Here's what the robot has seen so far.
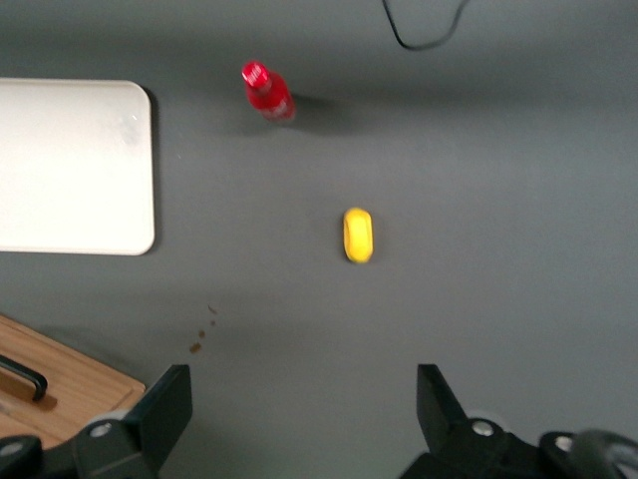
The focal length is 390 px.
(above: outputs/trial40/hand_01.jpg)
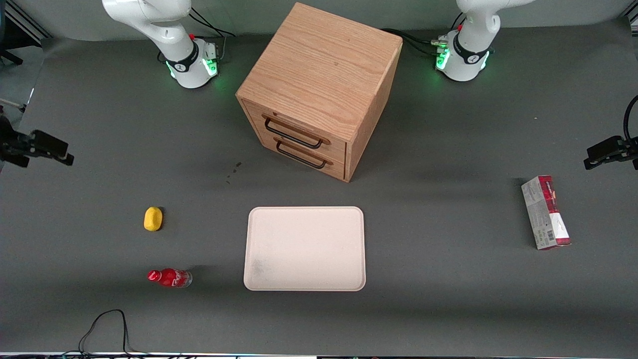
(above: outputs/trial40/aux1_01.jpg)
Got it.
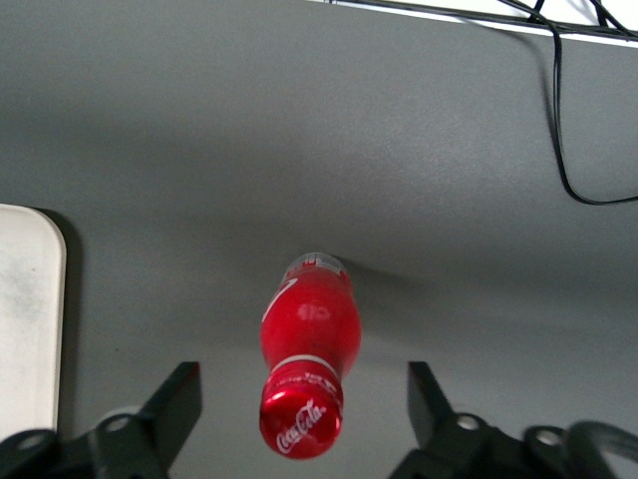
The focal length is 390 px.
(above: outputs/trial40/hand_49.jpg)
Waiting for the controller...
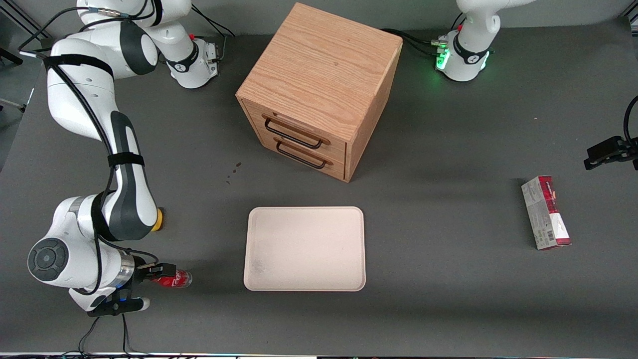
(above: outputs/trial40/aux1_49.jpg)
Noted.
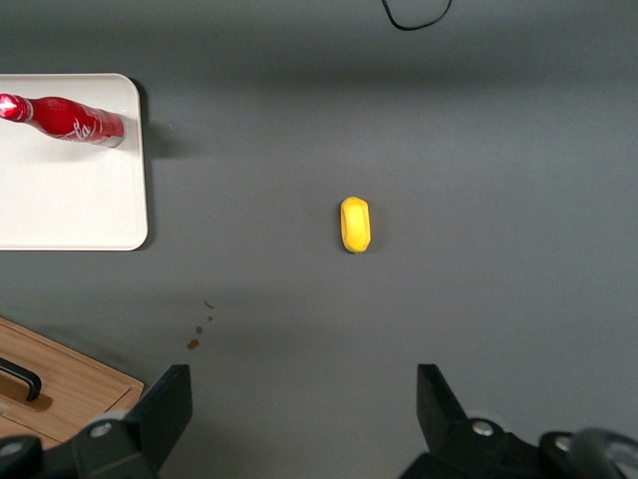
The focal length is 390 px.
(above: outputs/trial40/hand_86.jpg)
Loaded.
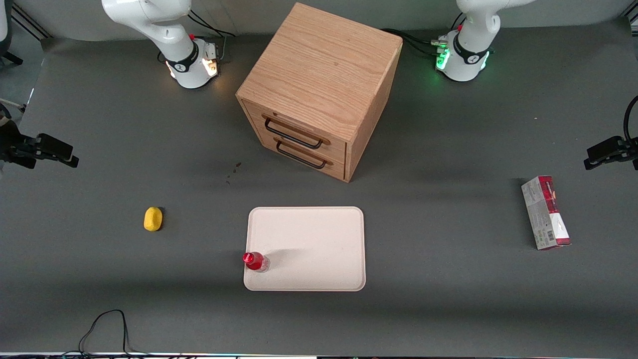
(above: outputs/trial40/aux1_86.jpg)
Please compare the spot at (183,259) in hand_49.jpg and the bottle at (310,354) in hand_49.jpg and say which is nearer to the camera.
the bottle at (310,354) in hand_49.jpg
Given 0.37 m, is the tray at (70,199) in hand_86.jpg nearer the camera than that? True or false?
false
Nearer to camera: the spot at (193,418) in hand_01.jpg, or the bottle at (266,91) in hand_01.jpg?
the bottle at (266,91) in hand_01.jpg
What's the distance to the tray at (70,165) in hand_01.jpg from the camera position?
0.602 m
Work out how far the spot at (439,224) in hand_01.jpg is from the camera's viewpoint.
0.612 m
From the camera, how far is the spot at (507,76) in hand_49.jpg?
0.286 m
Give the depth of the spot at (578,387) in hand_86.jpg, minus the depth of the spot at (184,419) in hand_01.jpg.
0.498 m
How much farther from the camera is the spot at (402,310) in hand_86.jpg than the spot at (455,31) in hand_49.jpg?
0.333 m
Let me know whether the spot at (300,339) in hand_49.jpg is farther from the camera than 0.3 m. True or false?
false
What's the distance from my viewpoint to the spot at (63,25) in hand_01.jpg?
0.574 m
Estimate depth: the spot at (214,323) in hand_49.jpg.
0.307 m
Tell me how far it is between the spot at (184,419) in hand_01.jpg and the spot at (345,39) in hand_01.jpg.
0.580 m
